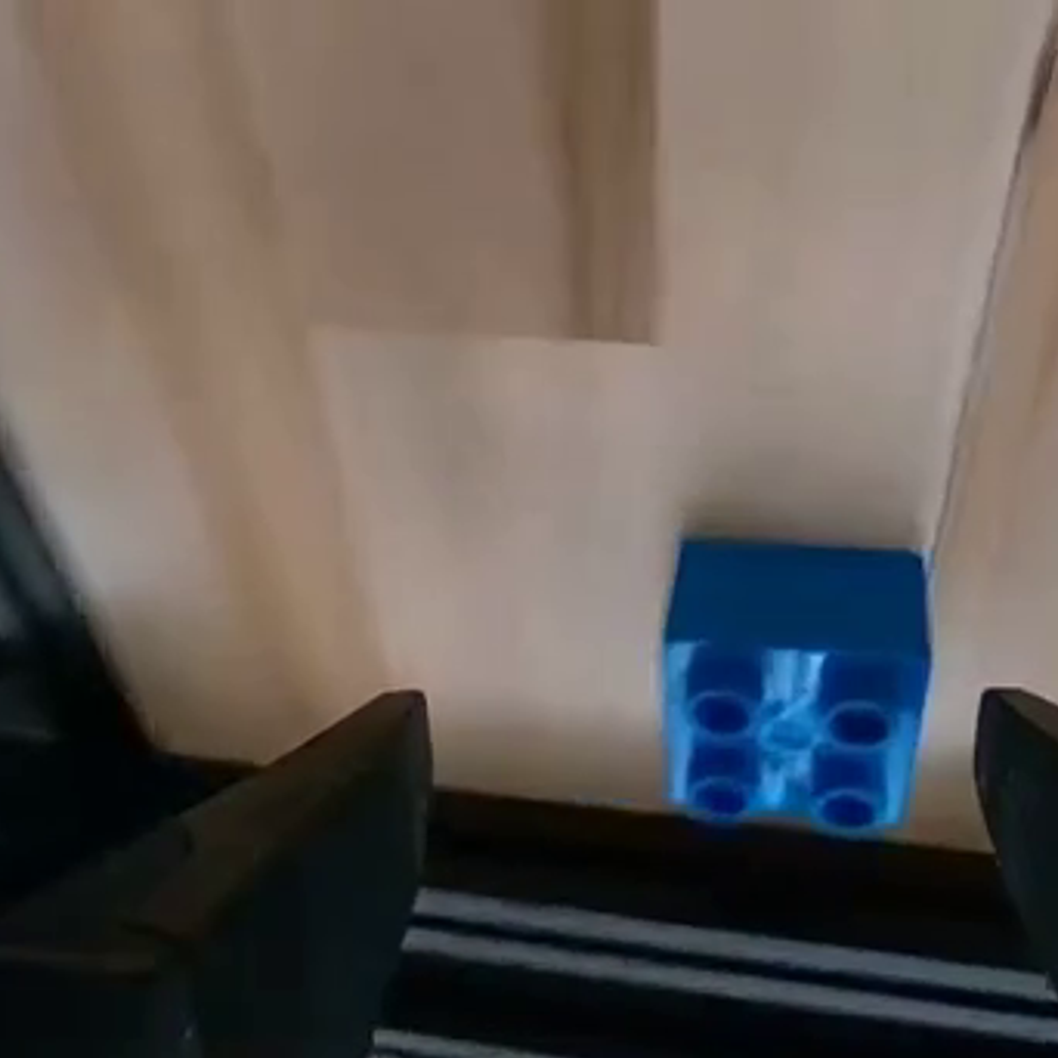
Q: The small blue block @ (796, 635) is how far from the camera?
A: 11.9 cm.
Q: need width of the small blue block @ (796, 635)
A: 3.0 cm.
